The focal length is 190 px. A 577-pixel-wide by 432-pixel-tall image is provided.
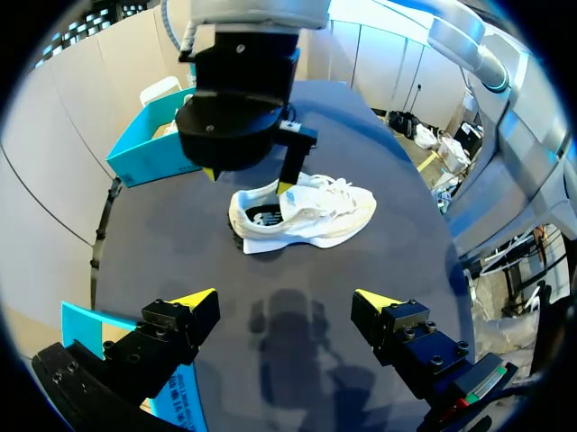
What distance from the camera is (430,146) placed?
1725mm

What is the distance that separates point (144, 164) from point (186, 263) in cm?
31.7

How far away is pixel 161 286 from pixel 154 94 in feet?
6.508

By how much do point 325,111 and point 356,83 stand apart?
5.624 ft

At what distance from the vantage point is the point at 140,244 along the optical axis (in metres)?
0.369

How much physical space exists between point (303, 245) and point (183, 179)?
371mm

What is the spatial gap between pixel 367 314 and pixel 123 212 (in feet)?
2.078

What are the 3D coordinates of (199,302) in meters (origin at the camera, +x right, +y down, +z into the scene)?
(-0.044, 0.042, 0.084)

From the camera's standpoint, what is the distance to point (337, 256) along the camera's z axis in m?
0.357

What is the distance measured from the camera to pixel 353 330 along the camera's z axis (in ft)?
0.933

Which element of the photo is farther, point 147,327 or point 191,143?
point 191,143

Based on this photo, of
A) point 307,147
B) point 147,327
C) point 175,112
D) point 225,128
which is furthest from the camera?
point 175,112

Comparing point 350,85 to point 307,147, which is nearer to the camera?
point 307,147

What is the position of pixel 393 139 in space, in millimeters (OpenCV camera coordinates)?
(381, -287, 556)

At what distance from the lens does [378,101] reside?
6.035ft

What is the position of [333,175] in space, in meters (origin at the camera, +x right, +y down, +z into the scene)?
(0.118, -0.115, 0.462)

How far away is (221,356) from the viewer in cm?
26.1

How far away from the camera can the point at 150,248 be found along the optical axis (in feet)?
1.195

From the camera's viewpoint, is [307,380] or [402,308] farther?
[307,380]

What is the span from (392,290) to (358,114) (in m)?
0.647

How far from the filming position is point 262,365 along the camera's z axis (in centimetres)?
25.6

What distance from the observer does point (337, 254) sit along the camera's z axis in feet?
1.179

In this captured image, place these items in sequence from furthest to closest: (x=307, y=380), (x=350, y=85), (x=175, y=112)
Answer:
(x=350, y=85) → (x=175, y=112) → (x=307, y=380)
